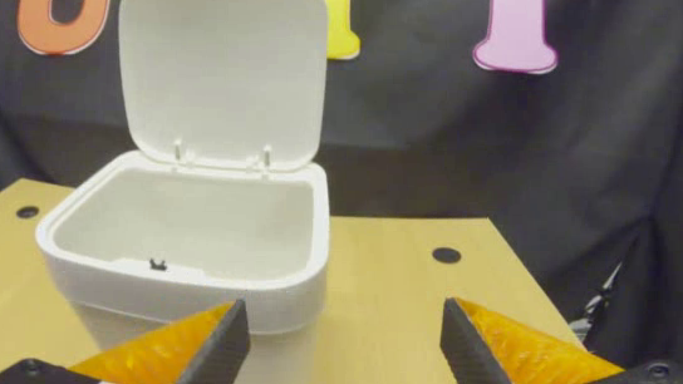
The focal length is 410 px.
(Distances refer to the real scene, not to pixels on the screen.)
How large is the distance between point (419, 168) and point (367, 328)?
0.375 meters

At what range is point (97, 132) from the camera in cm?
72.1

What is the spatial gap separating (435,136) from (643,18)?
54.1 cm

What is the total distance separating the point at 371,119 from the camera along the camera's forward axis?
717mm

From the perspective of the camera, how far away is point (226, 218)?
0.380 m

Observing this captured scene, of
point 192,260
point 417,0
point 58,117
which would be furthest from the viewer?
point 58,117

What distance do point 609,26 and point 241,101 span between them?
28.27 inches

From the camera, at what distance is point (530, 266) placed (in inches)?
33.09

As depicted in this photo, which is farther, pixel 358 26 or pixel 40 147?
pixel 40 147

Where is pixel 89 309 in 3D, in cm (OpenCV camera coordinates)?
(-16.7, 9.6, 21.9)

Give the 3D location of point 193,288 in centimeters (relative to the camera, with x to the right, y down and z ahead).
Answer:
(-8.1, 6.3, 20.6)

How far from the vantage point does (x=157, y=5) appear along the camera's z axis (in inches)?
10.93

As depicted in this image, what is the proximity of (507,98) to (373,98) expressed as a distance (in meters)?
0.256

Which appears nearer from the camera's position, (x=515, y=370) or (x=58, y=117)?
(x=515, y=370)

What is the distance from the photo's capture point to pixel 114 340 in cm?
23.6

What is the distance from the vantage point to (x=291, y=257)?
15.82 inches

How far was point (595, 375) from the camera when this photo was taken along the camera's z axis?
82 mm

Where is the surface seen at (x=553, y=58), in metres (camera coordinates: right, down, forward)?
(0.395, -0.268, 0.627)

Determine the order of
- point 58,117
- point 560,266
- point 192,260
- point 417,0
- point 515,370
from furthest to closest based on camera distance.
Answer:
point 560,266, point 58,117, point 417,0, point 192,260, point 515,370

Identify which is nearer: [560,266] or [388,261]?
[388,261]

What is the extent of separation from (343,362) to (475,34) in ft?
2.084

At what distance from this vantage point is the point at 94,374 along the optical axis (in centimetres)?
8.7

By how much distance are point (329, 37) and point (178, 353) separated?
657mm
